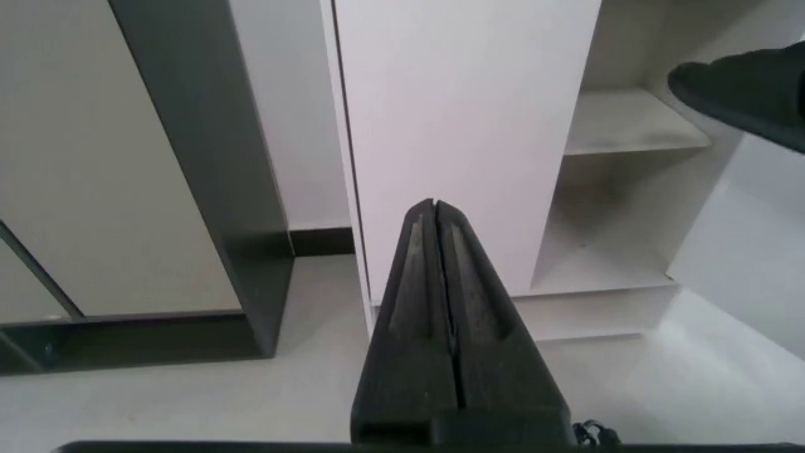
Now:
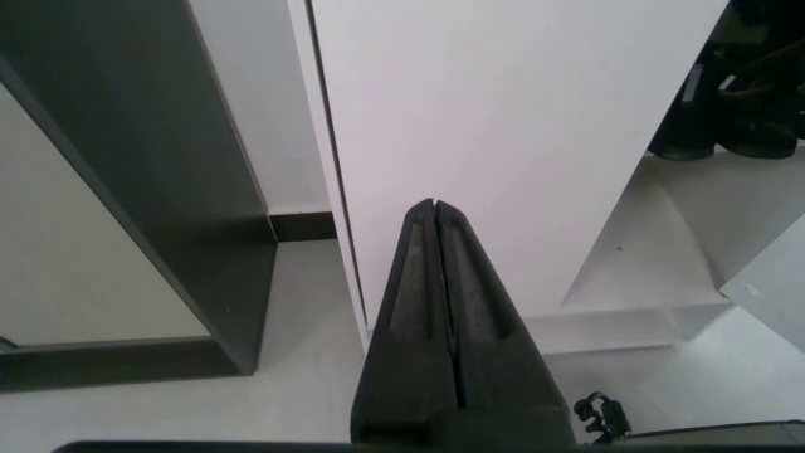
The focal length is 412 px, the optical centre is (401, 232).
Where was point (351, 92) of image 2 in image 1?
[361, 91]
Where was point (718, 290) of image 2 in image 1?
[665, 273]
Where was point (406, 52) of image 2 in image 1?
[397, 63]
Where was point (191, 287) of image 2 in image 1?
[232, 261]
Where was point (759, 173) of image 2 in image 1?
[678, 172]
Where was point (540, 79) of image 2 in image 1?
[485, 82]
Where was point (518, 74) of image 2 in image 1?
[471, 79]
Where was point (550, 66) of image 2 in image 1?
[491, 72]
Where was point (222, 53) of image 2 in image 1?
[263, 93]
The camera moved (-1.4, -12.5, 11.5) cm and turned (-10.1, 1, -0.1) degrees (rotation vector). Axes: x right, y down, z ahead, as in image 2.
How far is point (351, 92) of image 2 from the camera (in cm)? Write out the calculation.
In image 1: (361, 91)
Lens distortion: small
Corrected for the turn = (361, 91) rotated by (10.1, -1, 0.1) degrees = (350, 3)
Shift in y = 3 - 92 = -89 px
Pixels from centre = 3 - 232 = -229 px
Depth = (focal length · move down - pixels from centre · move ahead) / shift = (412 · (-12.5) - (-229) · 11.5) / (-89) = (-5150 - (-2633.5)) / (-89) = -2516.5 / (-89) = 28.3 cm
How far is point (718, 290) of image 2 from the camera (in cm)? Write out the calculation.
In image 1: (665, 273)
Lens distortion: small
Corrected for the turn = (665, 273) rotated by (10.1, -1, 0.1) degrees = (654, 201)
Shift in y = 201 - 290 = -89 px
Pixels from centre = 201 - 232 = -31 px
Depth = (focal length · move down - pixels from centre · move ahead) / shift = (412 · (-12.5) - (-31) · 11.5) / (-89) = (-5150 - (-356.5)) / (-89) = -4793.5 / (-89) = 53.9 cm
